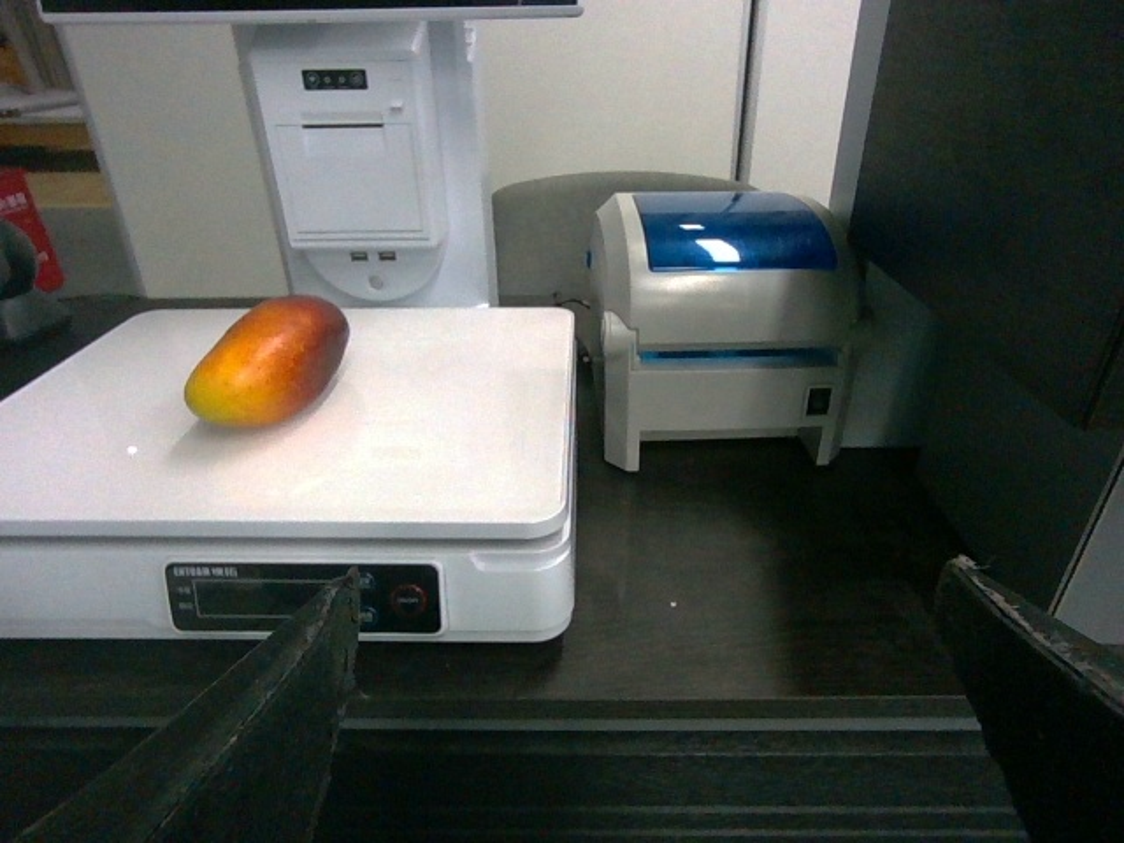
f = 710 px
Q1. Give me the width of the mango seen at (269, 362), please. Give it in inches. No need to be exact.
A1. 2

Q2. Give me the depth of the mango seen at (269, 362). Give it in inches. No need to be exact.
A2. 15

